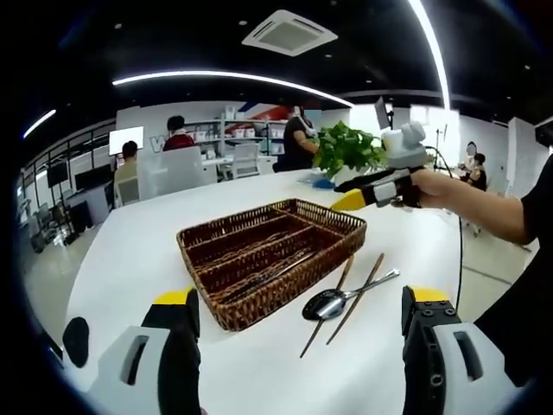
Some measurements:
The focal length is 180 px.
> For the log: distance between the potted green plant seen at (346,148) and the white table seen at (155,233)?
roughly 744 mm
> Is the camera closer to the potted green plant seen at (346,148) than to the woven wicker cutlery tray seen at (340,227)? (Y/N)
N
> What's the distance from my viewpoint to the spot at (215,113)?
About 3827 mm from the camera.
